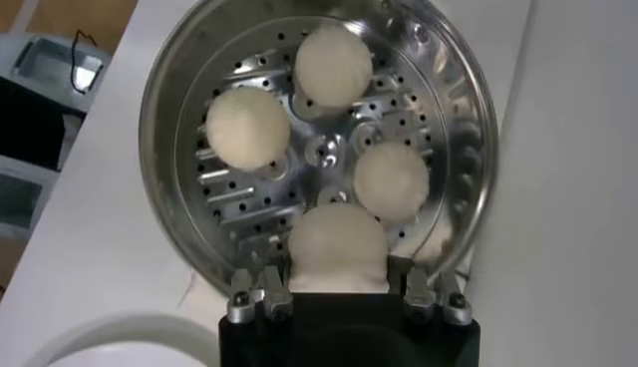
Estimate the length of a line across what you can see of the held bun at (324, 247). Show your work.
Real span ≈ 7.2 cm
Endpoints: (288, 247), (387, 247)
Span in the image = 387 - 288 = 99 px
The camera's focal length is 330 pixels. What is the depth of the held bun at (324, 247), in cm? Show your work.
Depth = focal length · real span / span in the image = 330 · 7.2 / 99 = 24.0 cm
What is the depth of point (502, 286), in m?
0.438
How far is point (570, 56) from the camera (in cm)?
44.9
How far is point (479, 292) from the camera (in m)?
0.476
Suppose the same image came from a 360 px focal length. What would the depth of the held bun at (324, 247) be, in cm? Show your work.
Depth = focal length · real span / span in the image = 360 · 7.2 / 99 = 26.2 cm
